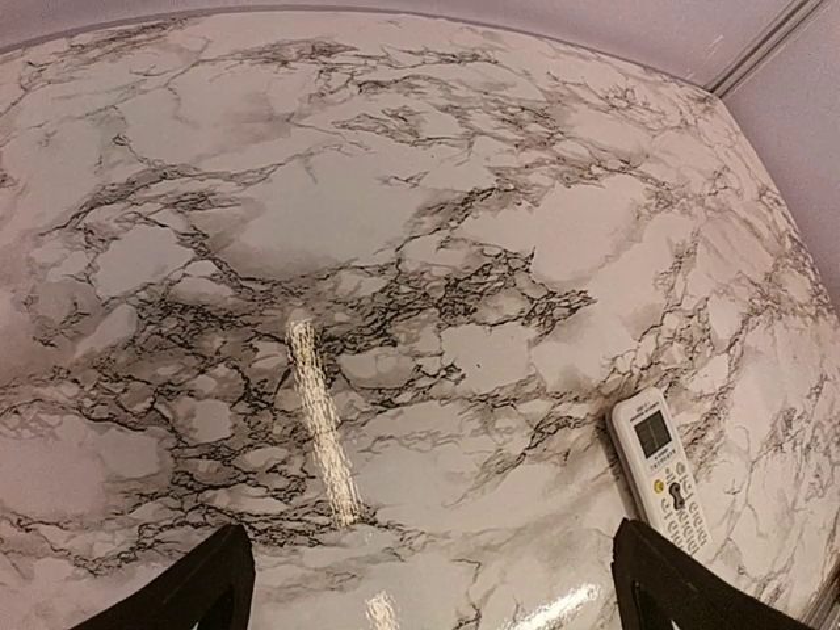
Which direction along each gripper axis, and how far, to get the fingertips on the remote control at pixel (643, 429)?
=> Right: 5.2 in / down: 2.9 in / forward: 5.4 in
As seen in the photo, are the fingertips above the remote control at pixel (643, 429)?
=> No
